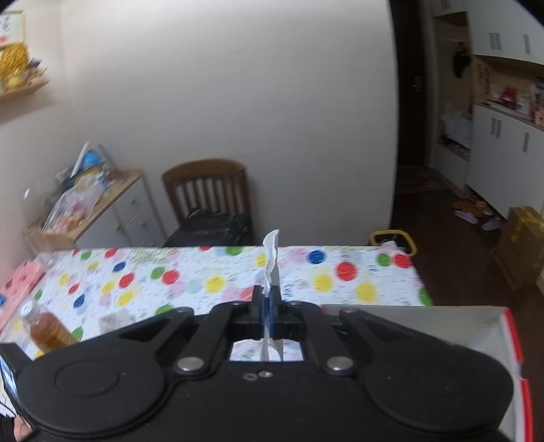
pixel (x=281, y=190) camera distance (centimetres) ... 121.0
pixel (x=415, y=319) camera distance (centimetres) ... 26.6
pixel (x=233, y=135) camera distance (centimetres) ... 106.5
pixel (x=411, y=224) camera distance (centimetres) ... 175.6
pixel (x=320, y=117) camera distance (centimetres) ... 99.9
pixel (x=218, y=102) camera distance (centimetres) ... 97.8
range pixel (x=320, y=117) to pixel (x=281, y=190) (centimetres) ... 39.8
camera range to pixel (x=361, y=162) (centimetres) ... 110.3
